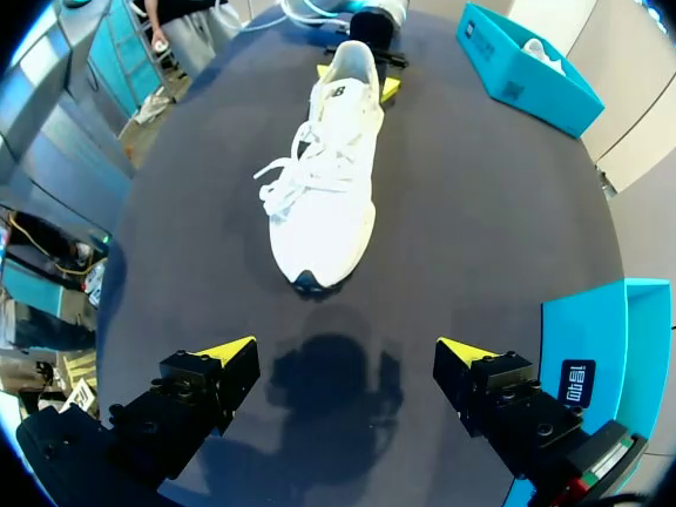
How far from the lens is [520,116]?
35.0 cm

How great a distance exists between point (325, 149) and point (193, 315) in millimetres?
230

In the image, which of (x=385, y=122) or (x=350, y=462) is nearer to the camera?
(x=350, y=462)

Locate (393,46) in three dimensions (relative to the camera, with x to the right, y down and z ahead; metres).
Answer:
(0.123, -0.478, 0.410)

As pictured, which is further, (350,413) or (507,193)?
(507,193)

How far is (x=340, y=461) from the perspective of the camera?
19.7 cm

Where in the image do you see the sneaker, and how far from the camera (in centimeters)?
(332, 170), 20.2 centimeters

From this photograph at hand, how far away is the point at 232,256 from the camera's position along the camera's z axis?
0.266 metres

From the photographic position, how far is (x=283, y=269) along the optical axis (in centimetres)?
21.4

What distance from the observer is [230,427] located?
20.7 centimetres

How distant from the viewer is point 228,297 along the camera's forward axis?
0.827ft

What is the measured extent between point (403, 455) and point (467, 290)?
0.205m

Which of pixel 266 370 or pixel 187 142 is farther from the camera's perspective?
pixel 187 142

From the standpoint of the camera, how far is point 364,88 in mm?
232

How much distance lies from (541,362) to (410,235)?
0.252 m

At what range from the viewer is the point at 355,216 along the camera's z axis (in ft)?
0.689

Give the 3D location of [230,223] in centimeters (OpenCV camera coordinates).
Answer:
(-13.0, -3.6, 27.8)

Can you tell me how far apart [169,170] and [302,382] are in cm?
35.4
